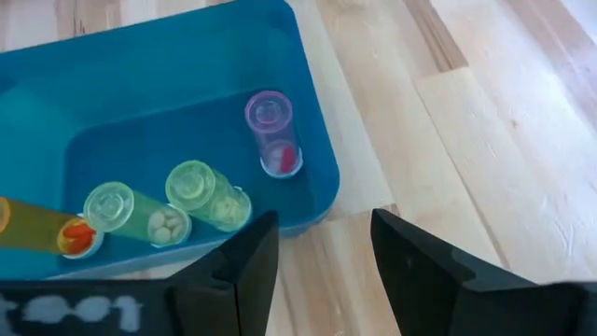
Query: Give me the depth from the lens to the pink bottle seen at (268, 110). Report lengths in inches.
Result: I'd say 5.8 in.
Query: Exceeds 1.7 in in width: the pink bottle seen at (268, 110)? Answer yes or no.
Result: No
